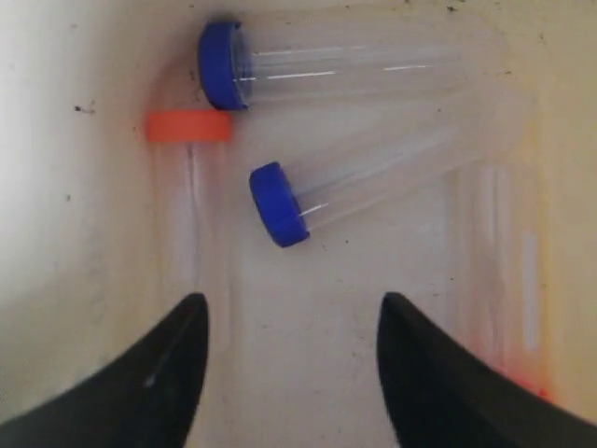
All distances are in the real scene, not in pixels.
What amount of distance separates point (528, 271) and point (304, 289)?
0.312 feet

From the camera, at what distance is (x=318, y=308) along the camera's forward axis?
207mm

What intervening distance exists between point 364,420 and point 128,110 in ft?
0.547

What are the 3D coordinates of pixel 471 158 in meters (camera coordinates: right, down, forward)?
(0.073, -0.020, 0.195)

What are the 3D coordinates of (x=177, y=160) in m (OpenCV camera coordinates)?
(-0.054, -0.020, 0.207)

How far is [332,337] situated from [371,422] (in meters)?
0.042

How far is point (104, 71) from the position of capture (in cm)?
16.0

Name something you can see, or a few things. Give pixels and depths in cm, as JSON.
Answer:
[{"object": "orange-capped tube", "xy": [187, 125], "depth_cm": 19.1}]

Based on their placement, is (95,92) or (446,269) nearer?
(95,92)

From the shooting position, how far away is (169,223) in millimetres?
212

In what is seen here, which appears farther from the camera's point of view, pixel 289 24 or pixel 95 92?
pixel 289 24

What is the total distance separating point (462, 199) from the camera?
0.644 feet

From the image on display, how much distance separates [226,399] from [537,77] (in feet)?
0.643

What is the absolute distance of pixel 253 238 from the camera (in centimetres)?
20.9

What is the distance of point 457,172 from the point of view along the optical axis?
0.196 meters

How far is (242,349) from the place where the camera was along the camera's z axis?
0.213 meters

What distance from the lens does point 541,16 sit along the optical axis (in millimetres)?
190

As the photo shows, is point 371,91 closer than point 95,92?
No
